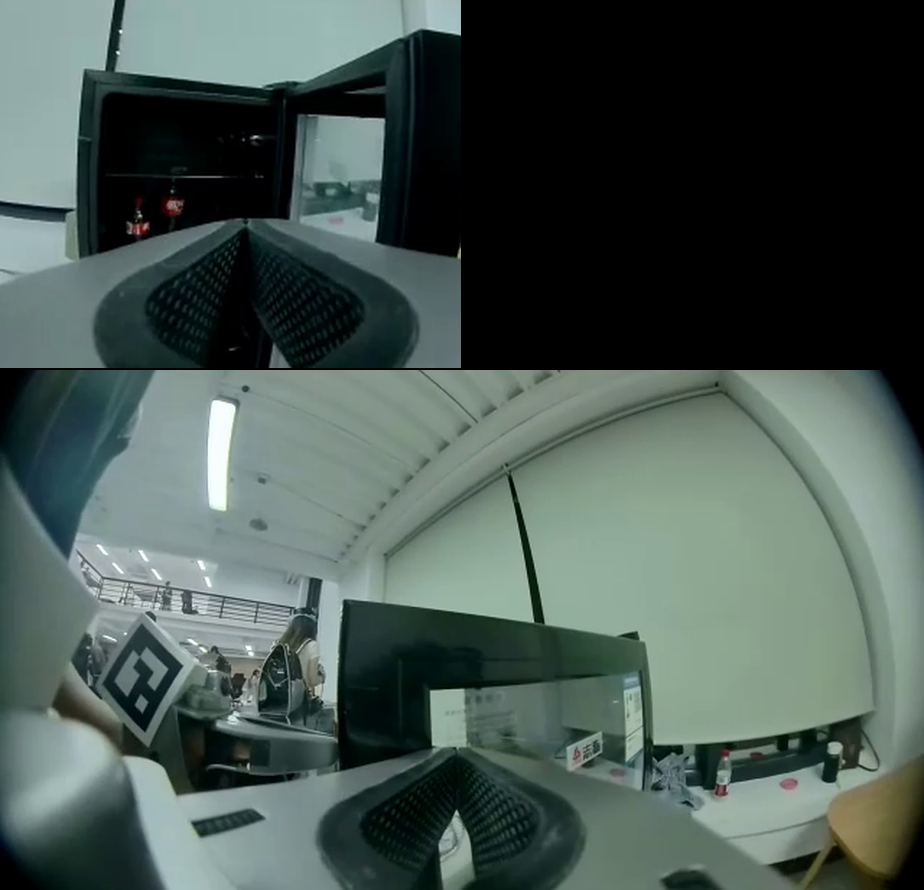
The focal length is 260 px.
Q1. The door at (x=428, y=146) closer than 20 centimetres to the lens? (yes/no)
A1. Yes

Q2. What's the depth of the surface at (x=324, y=57) in this frame? (Unit: centimetres) Just the number.
A2. 129.0

Q3. Depth to the surface at (x=222, y=101), please. (Unit: centimetres) Just the number.
A3. 39.2

